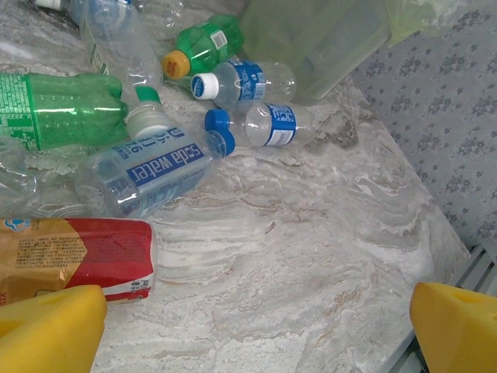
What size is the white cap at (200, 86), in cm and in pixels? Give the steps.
Physical span ~ 3.4 cm
Endpoints: (191, 86), (218, 86)
Span in pixels = 218 - 191 = 27 px
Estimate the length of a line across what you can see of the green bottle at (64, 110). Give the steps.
Physical span ~ 5.5 cm
Endpoints: (64, 77), (64, 145)
Span in pixels = 145 - 77 = 68 px
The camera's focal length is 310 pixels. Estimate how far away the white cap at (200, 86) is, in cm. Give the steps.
Distance = focal length * physical span / span in pixels = 310 * 3.4 / 27 = 39.0 cm
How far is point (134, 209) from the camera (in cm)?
23.8
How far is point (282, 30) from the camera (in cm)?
43.7
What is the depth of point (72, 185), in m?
0.264
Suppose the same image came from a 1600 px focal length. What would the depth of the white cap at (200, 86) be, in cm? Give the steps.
Distance = focal length * physical span / span in pixels = 1600 * 3.4 / 27 = 201.5 cm
